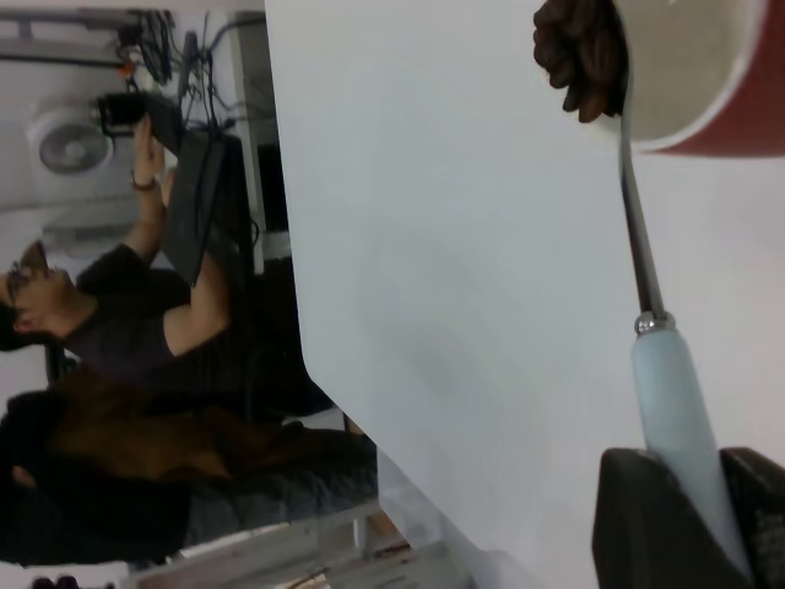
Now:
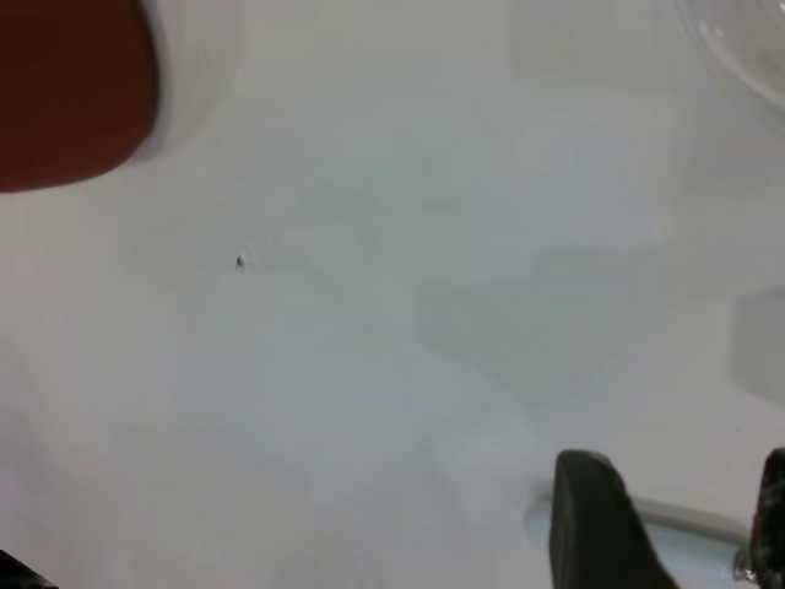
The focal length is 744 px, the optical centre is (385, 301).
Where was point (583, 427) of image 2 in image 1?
out of view
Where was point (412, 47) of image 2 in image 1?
out of view
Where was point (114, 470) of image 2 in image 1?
[571, 430]
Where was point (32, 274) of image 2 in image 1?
[548, 203]
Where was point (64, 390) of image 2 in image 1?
[532, 329]
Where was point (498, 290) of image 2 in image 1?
out of view
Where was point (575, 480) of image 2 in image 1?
on the gripper
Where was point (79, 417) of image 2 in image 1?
[542, 362]
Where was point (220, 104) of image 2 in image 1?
out of view
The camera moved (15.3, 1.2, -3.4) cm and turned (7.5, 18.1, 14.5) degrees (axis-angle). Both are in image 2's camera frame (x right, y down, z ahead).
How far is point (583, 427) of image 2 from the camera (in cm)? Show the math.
Match in image 1: out of view, so can't triangulate
Estimated depth ~ 20.3 cm
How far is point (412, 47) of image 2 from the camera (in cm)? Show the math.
Match in image 1: out of view, so can't triangulate
Estimated depth ~ 19.8 cm
